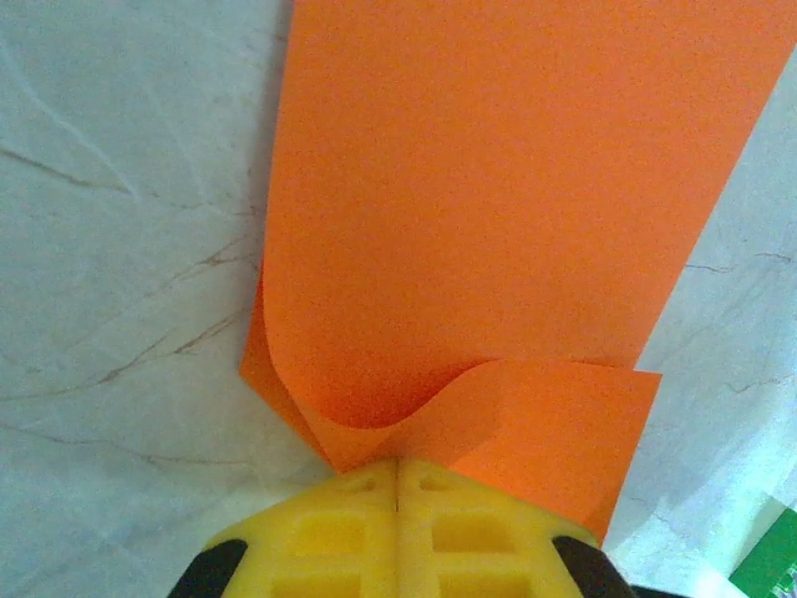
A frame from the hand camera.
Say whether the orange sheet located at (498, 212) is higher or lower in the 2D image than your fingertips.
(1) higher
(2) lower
1
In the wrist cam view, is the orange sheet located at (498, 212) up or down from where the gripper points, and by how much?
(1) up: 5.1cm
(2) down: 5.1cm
1
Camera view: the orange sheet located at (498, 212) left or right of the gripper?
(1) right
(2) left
1
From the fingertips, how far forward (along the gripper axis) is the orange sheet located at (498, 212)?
0.9cm
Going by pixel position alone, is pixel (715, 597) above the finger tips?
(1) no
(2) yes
1
